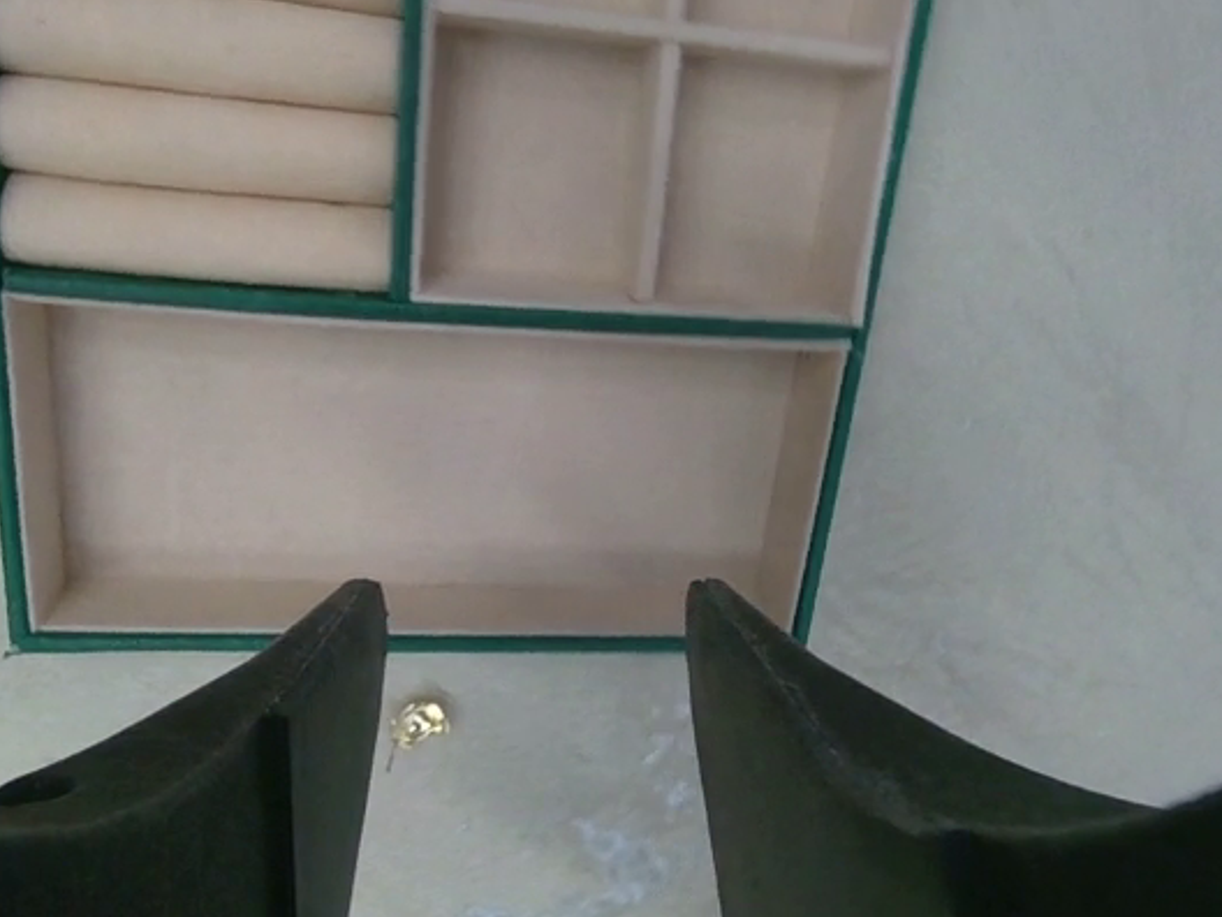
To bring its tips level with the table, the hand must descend 6.3 cm.
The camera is 19.6 cm above the table.
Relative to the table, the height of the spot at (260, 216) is 1.9 cm.
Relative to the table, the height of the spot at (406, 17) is 2.2 cm.
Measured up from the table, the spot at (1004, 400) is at 0.0 cm.
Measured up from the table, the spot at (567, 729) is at 0.0 cm.
